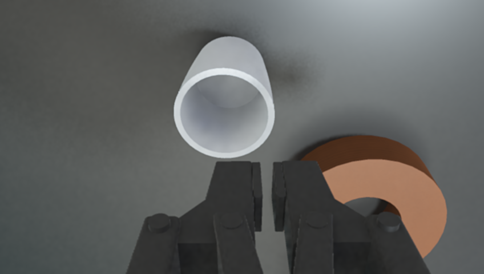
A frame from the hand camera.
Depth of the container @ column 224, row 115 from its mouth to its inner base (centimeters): 3.1
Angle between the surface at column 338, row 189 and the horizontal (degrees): 0
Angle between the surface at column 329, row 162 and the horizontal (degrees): 90
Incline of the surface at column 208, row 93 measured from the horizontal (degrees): 0
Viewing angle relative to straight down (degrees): 30
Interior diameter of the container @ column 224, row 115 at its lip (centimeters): 2.8
